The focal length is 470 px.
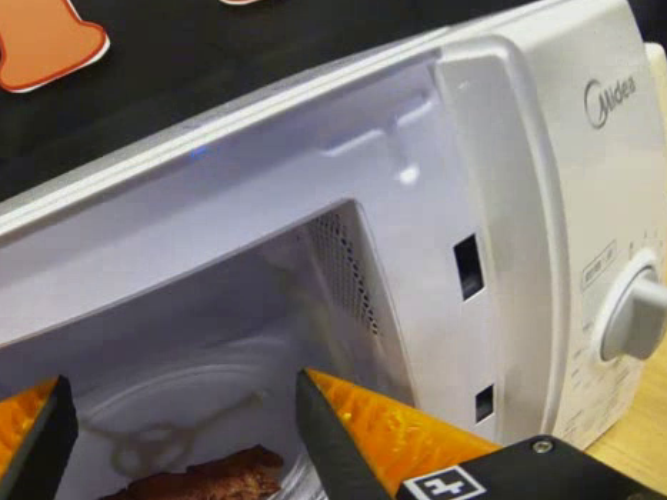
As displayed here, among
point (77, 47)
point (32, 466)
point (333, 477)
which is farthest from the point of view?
point (77, 47)

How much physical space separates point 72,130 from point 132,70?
11.0 centimetres

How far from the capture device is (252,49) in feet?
1.668

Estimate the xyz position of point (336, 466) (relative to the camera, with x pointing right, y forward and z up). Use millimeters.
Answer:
(6, 116, -68)

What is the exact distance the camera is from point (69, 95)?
1.410 ft

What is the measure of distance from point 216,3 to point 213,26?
0.036m

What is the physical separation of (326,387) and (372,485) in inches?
2.23

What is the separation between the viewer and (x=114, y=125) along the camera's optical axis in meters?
0.464

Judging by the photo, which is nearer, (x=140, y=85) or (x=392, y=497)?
(x=392, y=497)

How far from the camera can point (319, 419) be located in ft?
0.449

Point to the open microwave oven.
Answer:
(543, 199)

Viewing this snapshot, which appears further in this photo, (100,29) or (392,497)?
(100,29)

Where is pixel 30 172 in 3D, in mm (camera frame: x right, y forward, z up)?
(-347, 437, 97)

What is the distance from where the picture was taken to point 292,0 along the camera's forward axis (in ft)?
1.686

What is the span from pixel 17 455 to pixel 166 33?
0.526m

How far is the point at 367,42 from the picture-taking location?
0.574 meters

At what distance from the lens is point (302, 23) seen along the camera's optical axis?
0.527 metres

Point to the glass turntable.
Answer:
(244, 397)

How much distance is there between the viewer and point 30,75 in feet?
1.315
